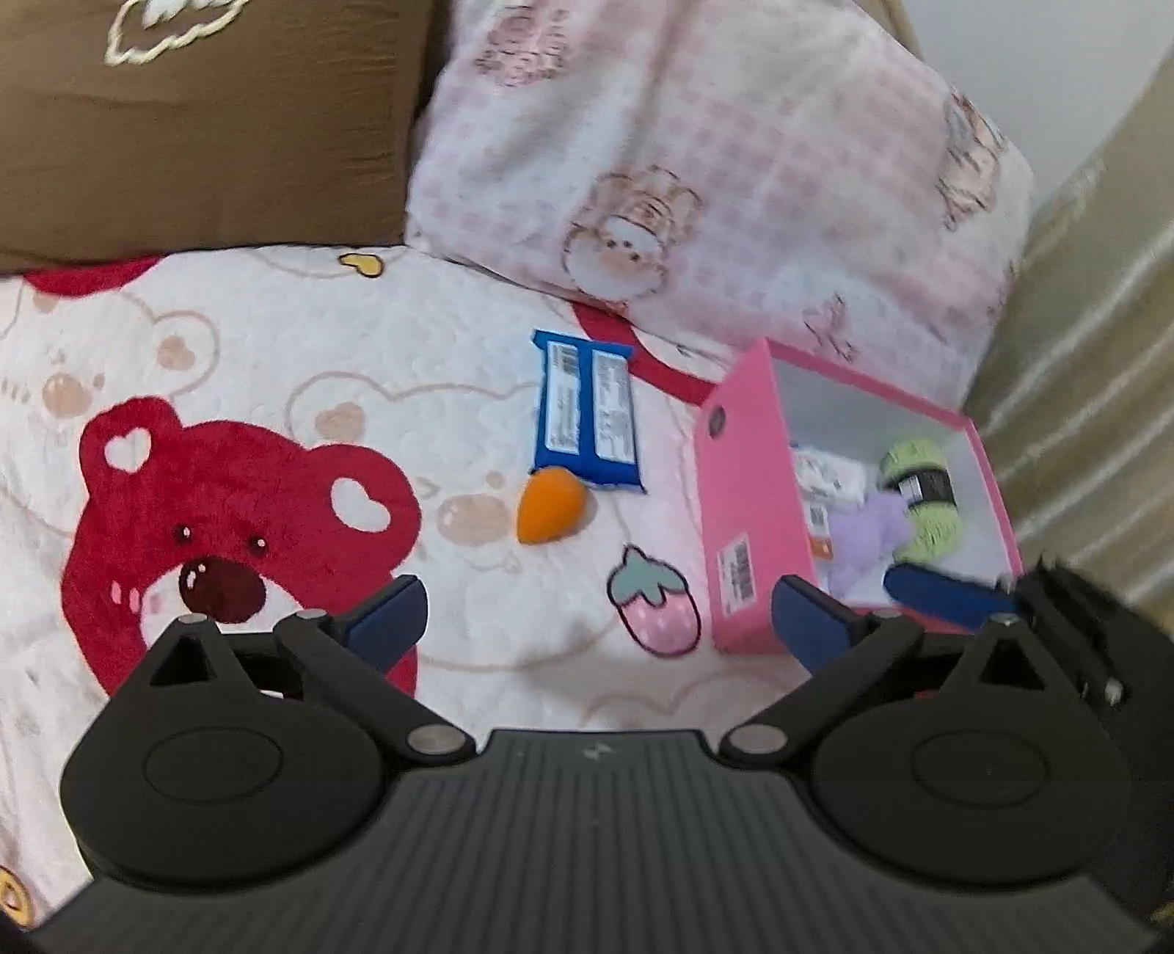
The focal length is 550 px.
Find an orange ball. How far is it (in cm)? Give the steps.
Position in the image: (552, 505)
Edges: (552, 467), (552, 541)
Size in the image = 541 - 467 = 74 px
Real size ≈ 4.7 cm
Depth = focal length * real size / size in the image = 550 * 4.7 / 74 = 34.9 cm
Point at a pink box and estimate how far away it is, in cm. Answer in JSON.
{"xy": [800, 412], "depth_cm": 44.9}
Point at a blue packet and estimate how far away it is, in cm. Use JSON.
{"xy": [585, 409], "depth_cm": 39.0}
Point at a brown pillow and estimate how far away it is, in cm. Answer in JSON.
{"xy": [197, 130], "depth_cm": 26.5}
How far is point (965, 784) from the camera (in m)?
0.041
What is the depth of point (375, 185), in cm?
36.7
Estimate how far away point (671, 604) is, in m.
0.358
